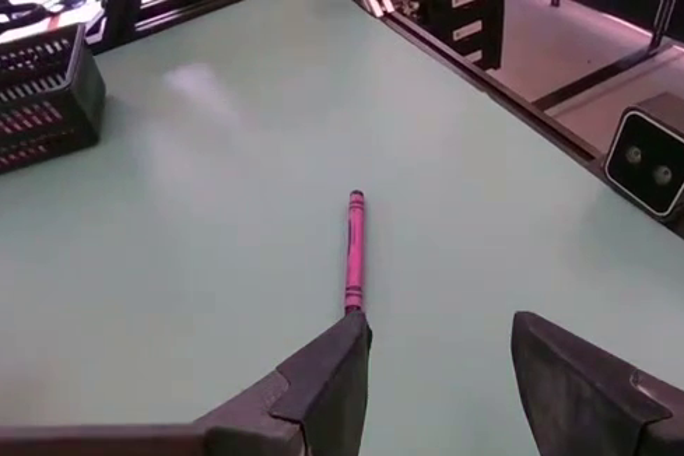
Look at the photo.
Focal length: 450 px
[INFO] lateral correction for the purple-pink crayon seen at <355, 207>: left: 4 cm
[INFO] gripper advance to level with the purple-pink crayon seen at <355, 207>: 16 cm
